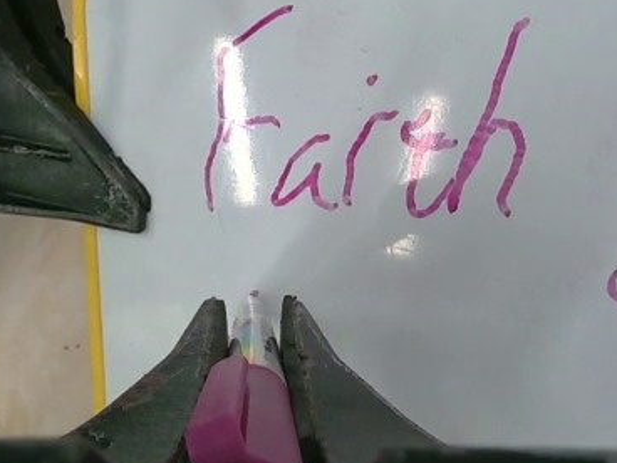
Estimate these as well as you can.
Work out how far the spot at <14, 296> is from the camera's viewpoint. Approximately 41.0 centimeters.
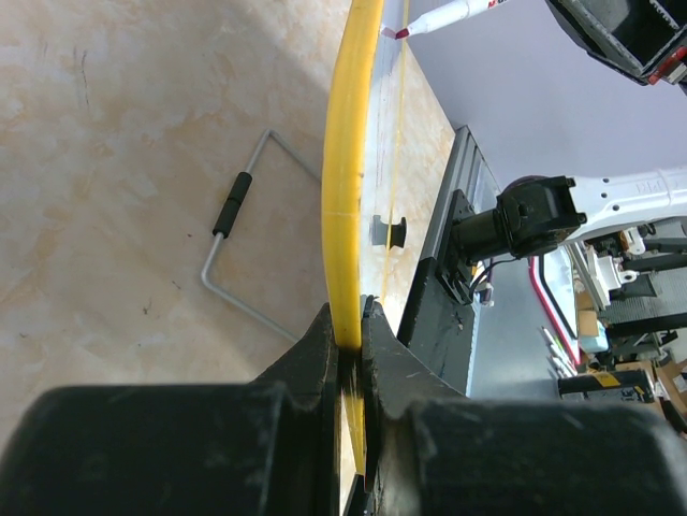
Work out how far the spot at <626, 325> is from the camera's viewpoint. Approximately 288.8 centimeters.
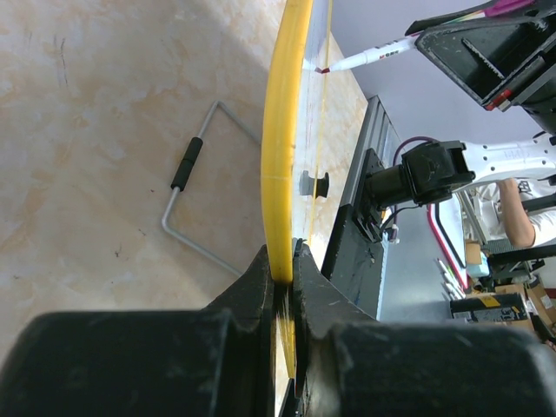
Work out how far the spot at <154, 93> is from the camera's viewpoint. Approximately 27.2 centimeters.
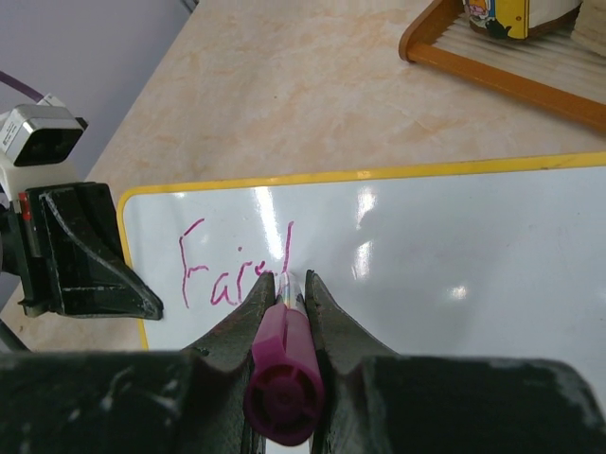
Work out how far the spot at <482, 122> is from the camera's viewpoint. Approximately 37.5 centimeters.
